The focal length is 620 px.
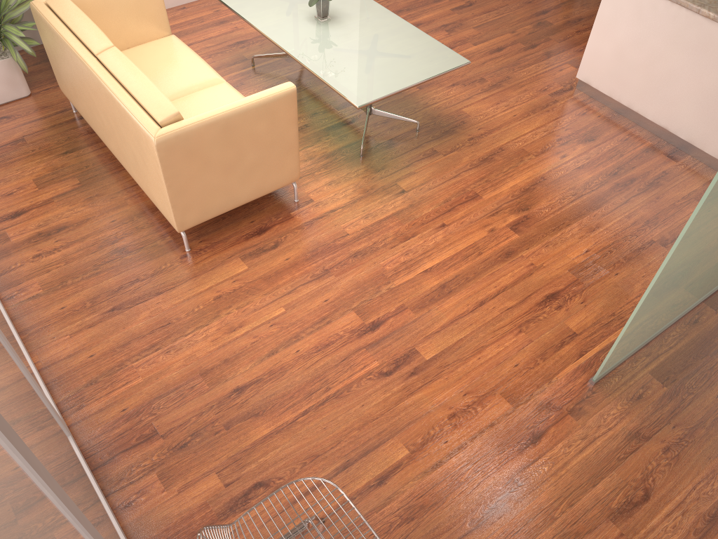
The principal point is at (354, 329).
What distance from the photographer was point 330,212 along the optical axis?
3966 millimetres

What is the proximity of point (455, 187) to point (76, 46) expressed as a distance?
2454 mm

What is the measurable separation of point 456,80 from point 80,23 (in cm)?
278

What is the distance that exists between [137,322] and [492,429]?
77.2 inches

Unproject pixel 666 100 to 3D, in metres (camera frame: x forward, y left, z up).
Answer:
(4.38, -2.21, 1.63)

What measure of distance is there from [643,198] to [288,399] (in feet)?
9.12

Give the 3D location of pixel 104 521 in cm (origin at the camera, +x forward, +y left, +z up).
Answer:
(218, 88, -67)

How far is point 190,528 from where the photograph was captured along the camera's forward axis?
2.68m

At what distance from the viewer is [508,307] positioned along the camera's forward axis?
3.52 meters

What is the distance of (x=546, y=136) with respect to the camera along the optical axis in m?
4.54

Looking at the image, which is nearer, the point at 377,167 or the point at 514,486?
the point at 514,486

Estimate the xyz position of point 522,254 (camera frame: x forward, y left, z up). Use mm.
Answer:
(3782, -1024, 459)

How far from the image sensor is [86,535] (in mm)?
1494

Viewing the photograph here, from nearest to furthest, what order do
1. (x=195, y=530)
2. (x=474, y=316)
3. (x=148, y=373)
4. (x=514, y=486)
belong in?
(x=195, y=530) < (x=514, y=486) < (x=148, y=373) < (x=474, y=316)

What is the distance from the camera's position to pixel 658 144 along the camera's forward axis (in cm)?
453

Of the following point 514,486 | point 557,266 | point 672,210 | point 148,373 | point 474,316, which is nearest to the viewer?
point 514,486

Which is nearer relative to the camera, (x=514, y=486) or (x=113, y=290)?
(x=514, y=486)

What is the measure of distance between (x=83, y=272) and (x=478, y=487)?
2497mm

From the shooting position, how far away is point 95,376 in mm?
3148

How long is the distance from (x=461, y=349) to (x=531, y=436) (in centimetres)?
59

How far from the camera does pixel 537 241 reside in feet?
12.7

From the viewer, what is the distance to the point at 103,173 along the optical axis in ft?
13.6

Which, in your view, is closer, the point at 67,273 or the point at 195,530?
the point at 195,530
